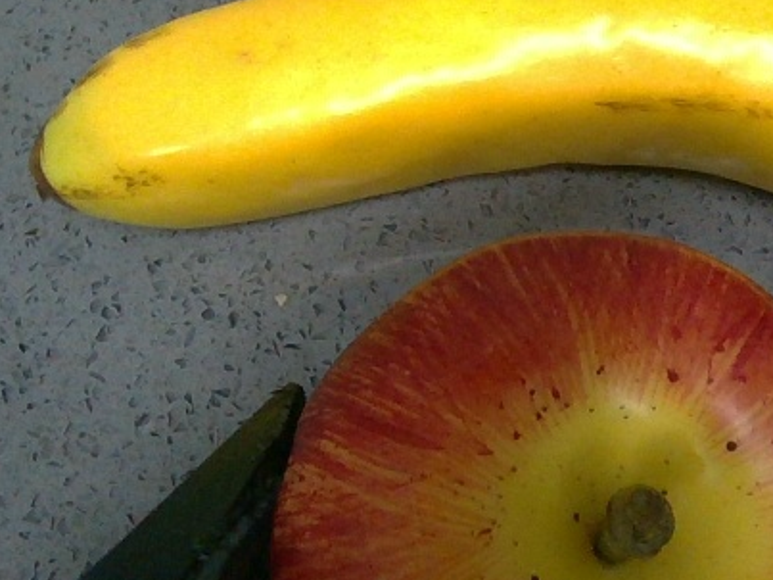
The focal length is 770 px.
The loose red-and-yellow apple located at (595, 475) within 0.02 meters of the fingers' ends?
no
